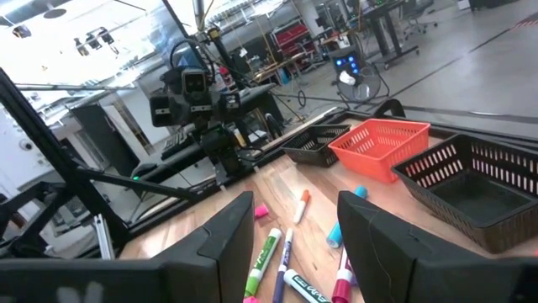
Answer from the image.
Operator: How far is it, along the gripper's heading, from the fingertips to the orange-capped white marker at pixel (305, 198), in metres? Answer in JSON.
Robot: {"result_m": 0.344}
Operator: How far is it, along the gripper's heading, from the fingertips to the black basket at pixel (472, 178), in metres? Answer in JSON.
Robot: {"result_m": 0.229}
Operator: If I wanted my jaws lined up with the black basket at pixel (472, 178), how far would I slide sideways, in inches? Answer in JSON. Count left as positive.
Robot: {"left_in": -10.2}
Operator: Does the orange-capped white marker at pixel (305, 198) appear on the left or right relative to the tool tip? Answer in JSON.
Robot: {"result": "right"}
